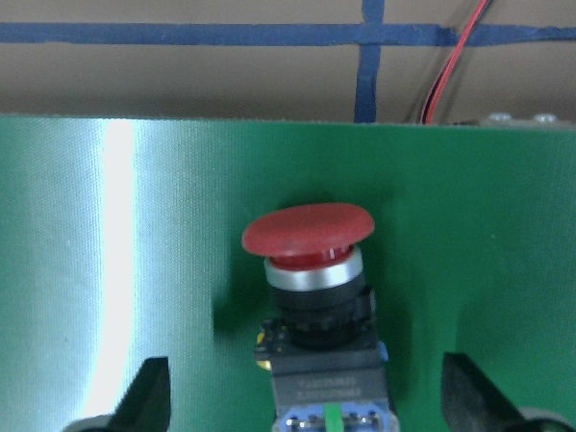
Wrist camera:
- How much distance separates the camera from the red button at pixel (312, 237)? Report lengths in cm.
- 13.4 centimetres.
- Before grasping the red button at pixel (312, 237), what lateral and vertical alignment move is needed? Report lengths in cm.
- Right: 0.1 centimetres, then up: 5.0 centimetres.
